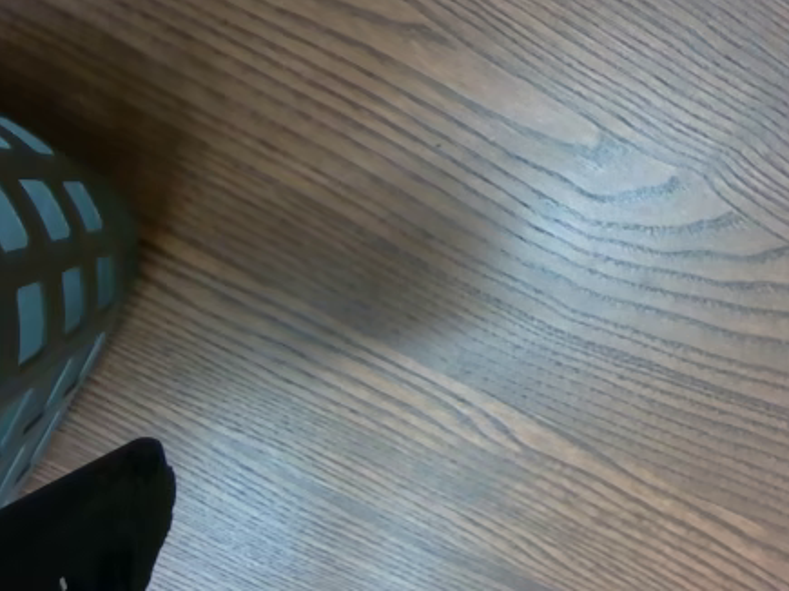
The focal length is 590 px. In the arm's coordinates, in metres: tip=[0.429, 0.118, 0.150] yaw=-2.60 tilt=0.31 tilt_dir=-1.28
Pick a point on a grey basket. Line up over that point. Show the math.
Grey basket: at (4, 225)
Going straight down, the gripper lands at: (428, 288)
Error right in the picture ≈ -0.102 m
Error up in the picture ≈ 0.034 m
Picture right, in the arm's axes = (cos(yaw), sin(yaw)) = (cos(-2.60), sin(-2.60)) = (-0.857, -0.516)
Picture up, in the arm's axes = (-sin(yaw), cos(yaw)) = (0.516, -0.857)
Move = error right * picture right + error up * picture up = -0.102 * (-0.857, -0.516) + 0.034 * (0.516, -0.857) = (0.105, 0.023) m
Target = tip + move = (0.429, 0.118) + (0.105, 0.023) = (0.534, 0.141) m
Length of the move = sqrt(0.105^2 + 0.023^2) = 0.107 m
Lined up already (within 0.02 m)? 0.107 >= 0.02, so no
